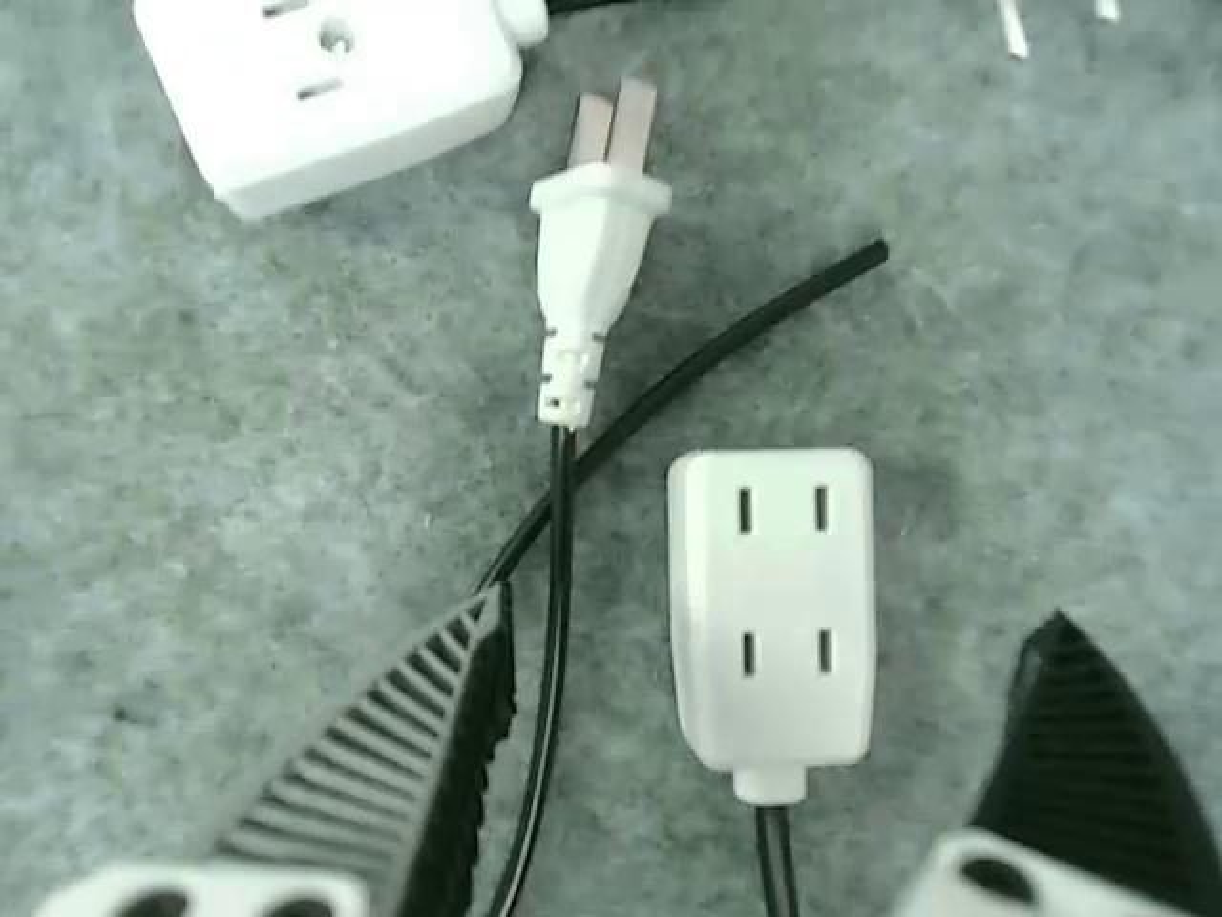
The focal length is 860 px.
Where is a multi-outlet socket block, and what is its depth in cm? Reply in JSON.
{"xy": [302, 100], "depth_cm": 12.4}
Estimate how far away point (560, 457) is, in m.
0.139
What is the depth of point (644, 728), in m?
0.153
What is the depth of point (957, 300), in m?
0.156
